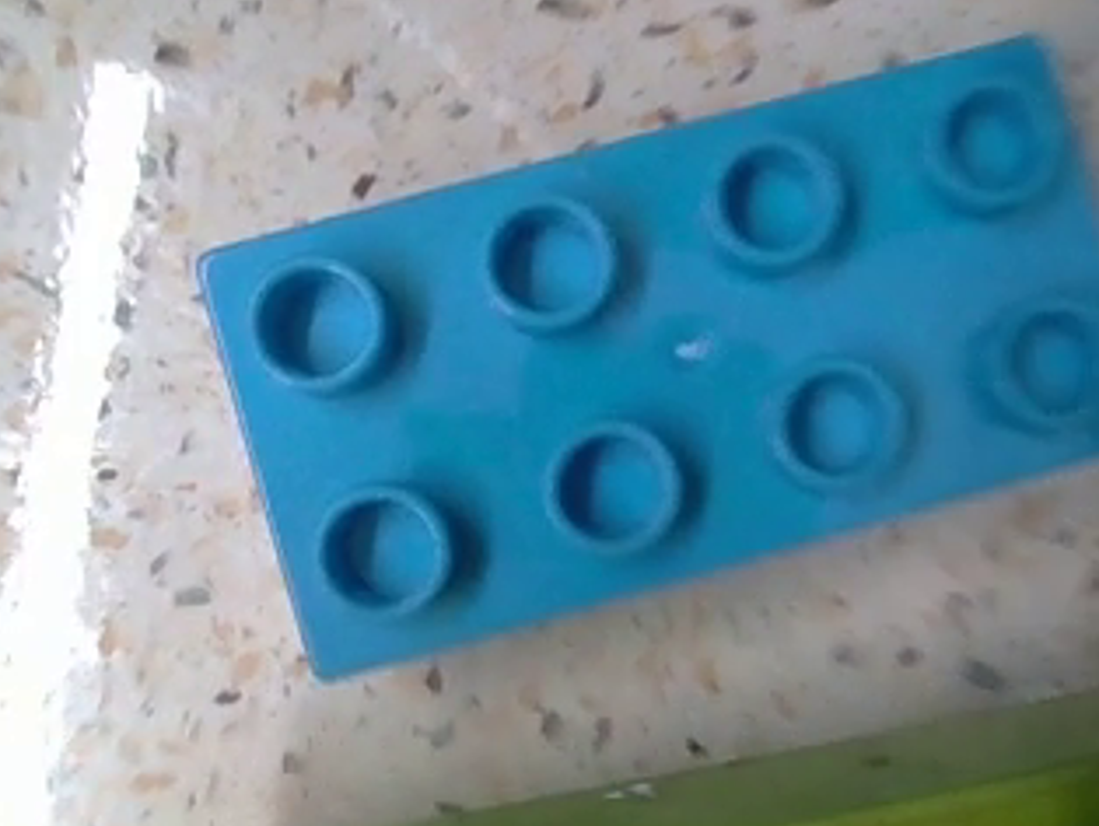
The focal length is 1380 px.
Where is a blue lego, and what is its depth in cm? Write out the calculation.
Location: (663, 344)
Edge pixels: (620, 145), (739, 562)
Apparent size = √((739 − 620)² + (562 − 145)²) = 434 px
Physical size ≈ 3.1 cm
Distance from the camera = focal length × physical size ÷ apparent size = 1380 × 3.1 ÷ 434 = 9.9 cm
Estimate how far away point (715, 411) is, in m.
0.097
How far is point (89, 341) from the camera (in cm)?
11.3
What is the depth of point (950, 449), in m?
0.099
